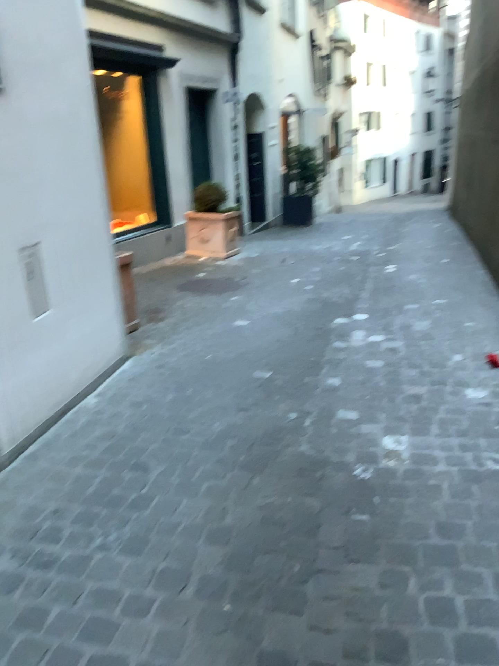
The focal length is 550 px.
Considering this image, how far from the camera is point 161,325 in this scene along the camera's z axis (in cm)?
423

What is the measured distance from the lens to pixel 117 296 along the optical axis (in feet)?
11.9

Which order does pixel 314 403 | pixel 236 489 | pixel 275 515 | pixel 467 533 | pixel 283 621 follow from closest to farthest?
pixel 283 621 → pixel 467 533 → pixel 275 515 → pixel 236 489 → pixel 314 403

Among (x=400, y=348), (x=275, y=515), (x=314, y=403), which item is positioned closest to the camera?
(x=275, y=515)

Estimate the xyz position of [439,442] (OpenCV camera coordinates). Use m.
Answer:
(0.83, 0.51, 2.41)

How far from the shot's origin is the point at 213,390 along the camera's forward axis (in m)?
3.01

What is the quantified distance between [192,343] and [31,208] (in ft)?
5.25

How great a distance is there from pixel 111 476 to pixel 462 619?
1.33 metres

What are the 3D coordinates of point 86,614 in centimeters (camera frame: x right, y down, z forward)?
(-45, 79, 153)

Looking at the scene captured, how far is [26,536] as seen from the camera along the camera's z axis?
1.85m

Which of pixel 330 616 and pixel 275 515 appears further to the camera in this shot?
pixel 275 515

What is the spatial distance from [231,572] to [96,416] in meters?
1.27

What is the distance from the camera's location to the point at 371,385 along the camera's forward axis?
306cm

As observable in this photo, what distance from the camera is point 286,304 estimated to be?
4.73m

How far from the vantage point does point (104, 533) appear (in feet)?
6.08

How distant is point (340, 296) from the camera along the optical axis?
4902mm

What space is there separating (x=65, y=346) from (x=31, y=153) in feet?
3.00

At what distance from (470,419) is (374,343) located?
1.17 meters

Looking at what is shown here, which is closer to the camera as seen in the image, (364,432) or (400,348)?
(364,432)

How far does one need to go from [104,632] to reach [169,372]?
1.89m

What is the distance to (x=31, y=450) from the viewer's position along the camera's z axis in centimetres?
239

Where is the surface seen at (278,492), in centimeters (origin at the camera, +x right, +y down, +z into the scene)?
(11, 63, 210)
